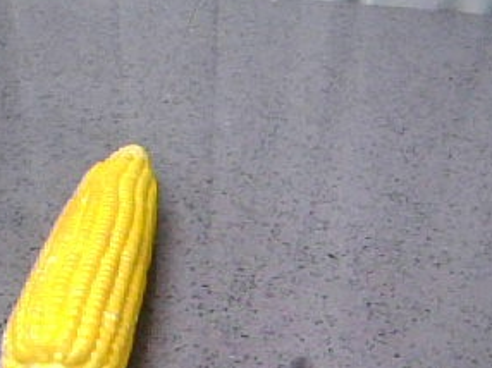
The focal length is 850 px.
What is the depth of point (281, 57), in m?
0.638
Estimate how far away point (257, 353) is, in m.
0.385
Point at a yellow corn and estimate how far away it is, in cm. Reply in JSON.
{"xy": [67, 337], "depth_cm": 32.4}
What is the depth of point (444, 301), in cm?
41.9
